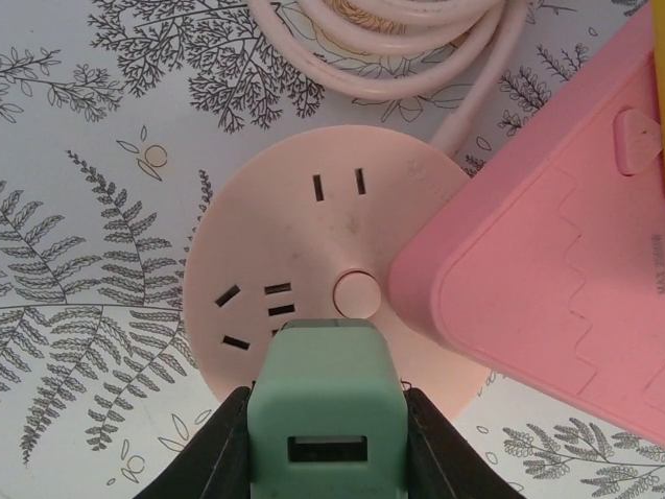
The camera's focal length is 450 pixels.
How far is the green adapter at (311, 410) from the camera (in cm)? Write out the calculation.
Actual size ≈ 2.8 cm
Opposite edges: (247, 410), (407, 410)
Size in the image = 407 - 247 = 160 px
Depth = focal length * actual size / size in the image = 450 * 2.8 / 160 = 7.9 cm
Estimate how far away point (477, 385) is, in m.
0.135
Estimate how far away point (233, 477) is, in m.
0.069
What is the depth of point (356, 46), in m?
0.158
